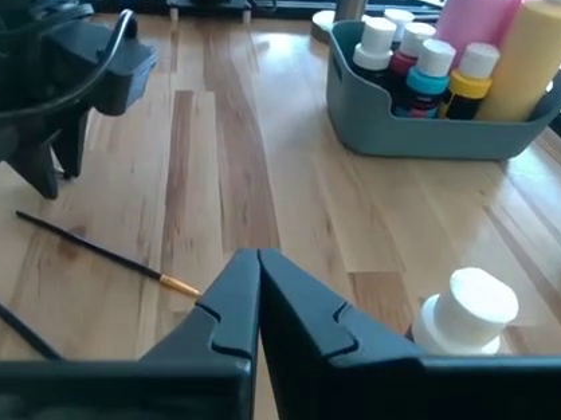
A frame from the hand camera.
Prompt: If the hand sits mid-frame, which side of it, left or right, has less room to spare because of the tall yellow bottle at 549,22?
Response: right

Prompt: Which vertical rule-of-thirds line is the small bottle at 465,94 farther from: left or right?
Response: left

